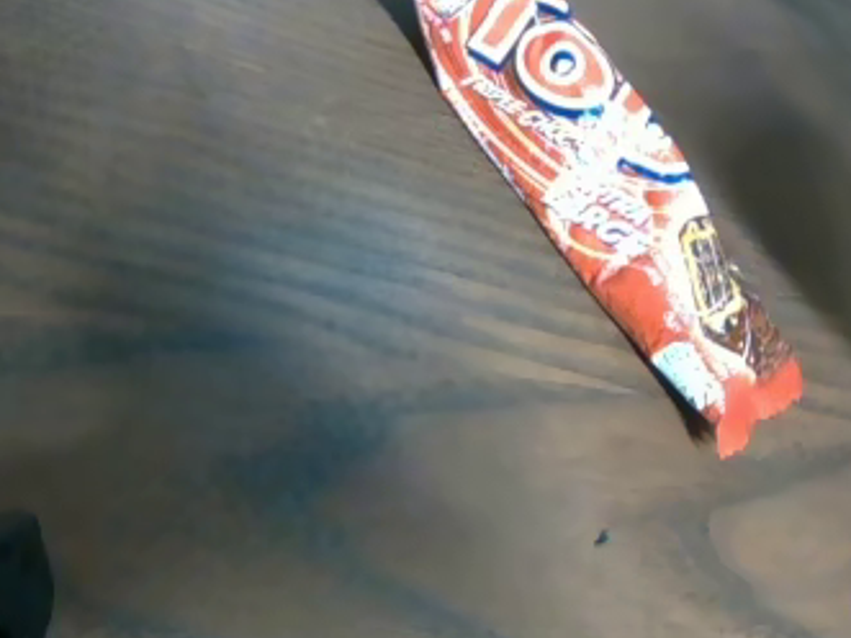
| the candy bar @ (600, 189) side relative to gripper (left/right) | Right |
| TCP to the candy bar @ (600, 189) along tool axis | 15 centimeters |
